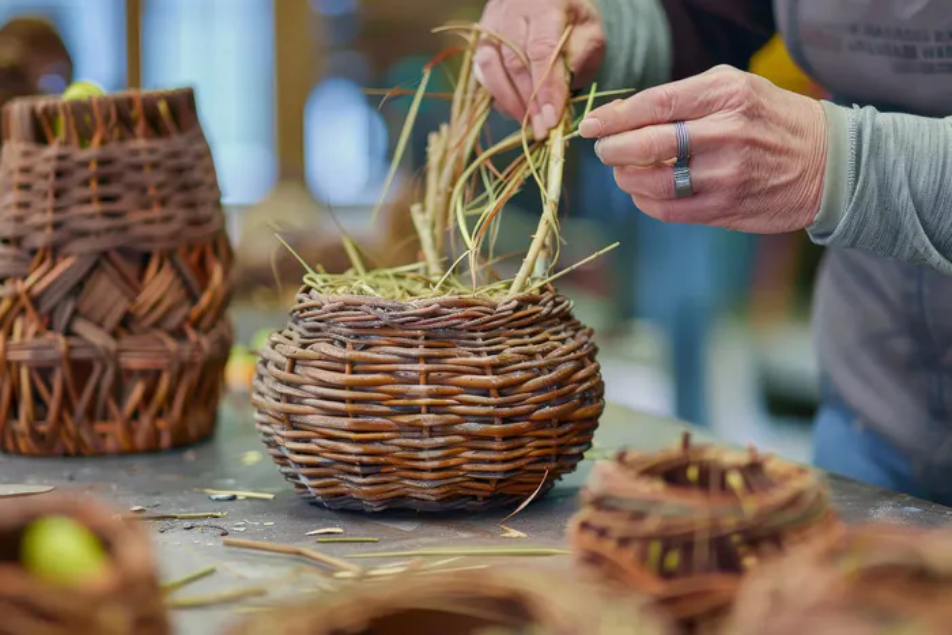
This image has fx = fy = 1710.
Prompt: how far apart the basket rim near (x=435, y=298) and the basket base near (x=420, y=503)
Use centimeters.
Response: 11.2 centimeters

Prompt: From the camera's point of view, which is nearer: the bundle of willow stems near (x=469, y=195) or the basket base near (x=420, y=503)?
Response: the basket base

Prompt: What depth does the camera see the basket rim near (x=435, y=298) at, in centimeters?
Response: 91.5 centimeters

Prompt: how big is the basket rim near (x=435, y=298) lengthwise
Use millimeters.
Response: 152 millimeters

